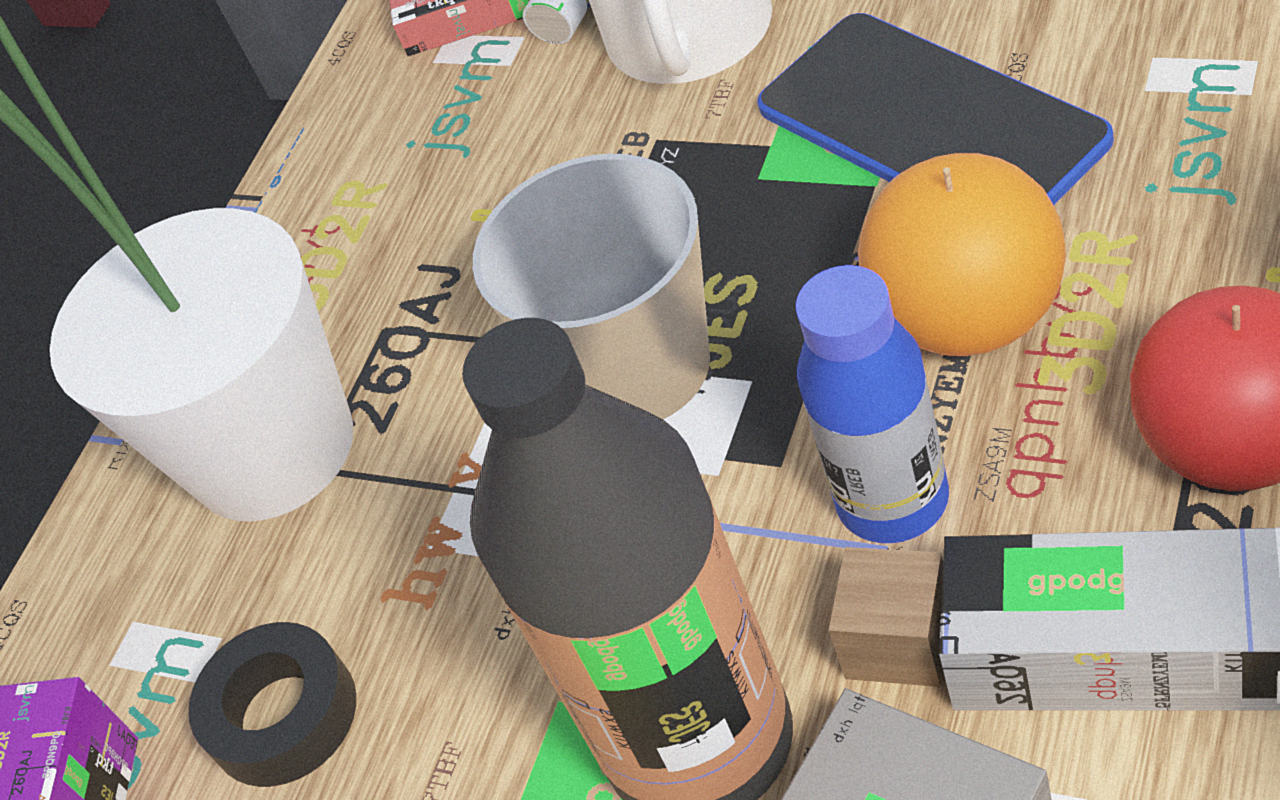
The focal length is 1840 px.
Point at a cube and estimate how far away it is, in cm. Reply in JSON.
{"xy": [889, 616], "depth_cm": 60.8}
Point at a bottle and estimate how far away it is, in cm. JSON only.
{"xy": [869, 408], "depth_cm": 60.5}
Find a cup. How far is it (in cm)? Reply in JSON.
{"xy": [602, 264], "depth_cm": 74.5}
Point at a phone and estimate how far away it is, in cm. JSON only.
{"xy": [927, 108], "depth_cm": 78.5}
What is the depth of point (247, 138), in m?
2.287
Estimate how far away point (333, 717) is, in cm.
66.3
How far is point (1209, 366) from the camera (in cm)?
60.2
